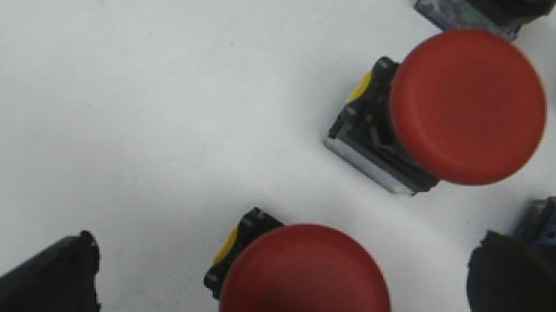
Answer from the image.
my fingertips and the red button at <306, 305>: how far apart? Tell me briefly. The red button at <306, 305> sits 0.005 m from the gripper's fingertips.
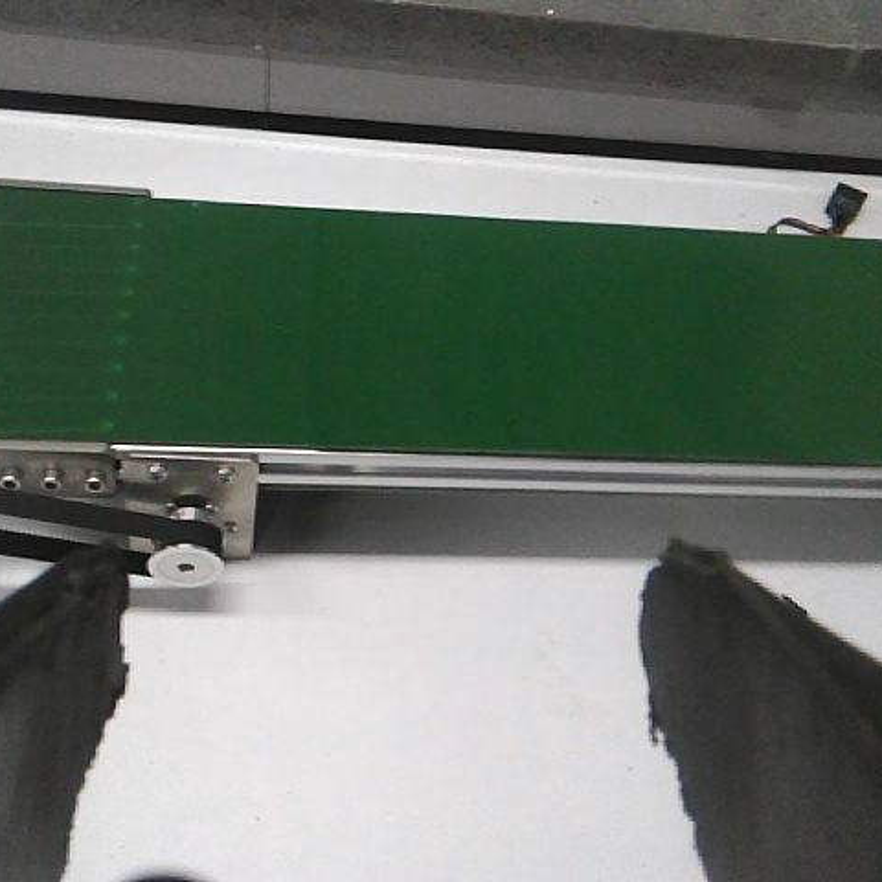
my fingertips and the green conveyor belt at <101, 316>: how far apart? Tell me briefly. The green conveyor belt at <101, 316> sits 0.290 m from the gripper's fingertips.
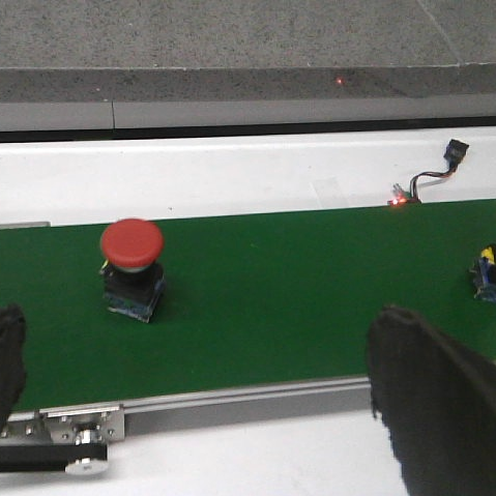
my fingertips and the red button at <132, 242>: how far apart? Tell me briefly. The red button at <132, 242> sits 0.216 m from the gripper's fingertips.
